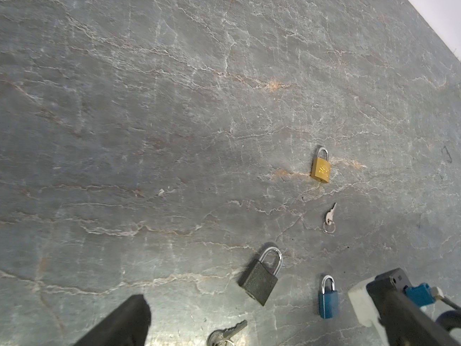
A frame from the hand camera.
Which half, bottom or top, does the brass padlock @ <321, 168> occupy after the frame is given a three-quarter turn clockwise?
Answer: top
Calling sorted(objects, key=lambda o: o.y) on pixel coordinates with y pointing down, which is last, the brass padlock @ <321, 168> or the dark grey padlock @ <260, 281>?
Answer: the dark grey padlock
